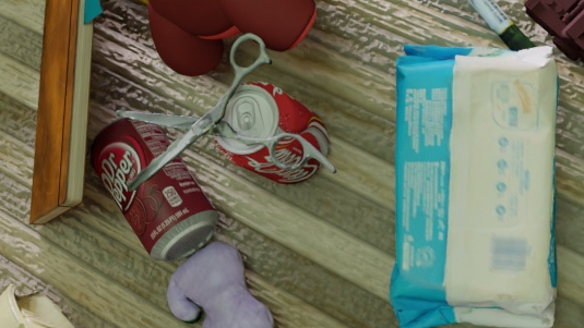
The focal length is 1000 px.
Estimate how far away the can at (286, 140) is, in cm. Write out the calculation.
Opposite edges: (222, 118), (335, 168)
Physical size ≈ 9.3 cm
Size in the image = sqrt((335 - 222)^2 + (168 - 118)^2) = 124 px
Distance = focal length * physical size / size in the image = 1000 * 9.3 / 124 = 75.0 cm
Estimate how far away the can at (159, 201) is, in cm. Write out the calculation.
Opposite edges: (111, 122), (197, 251)
Physical size ≈ 12.4 cm
Size in the image = sqrt((197 - 111)^2 + (251 - 122)^2) = 155 px
Distance = focal length * physical size / size in the image = 1000 * 12.4 / 155 = 80.0 cm
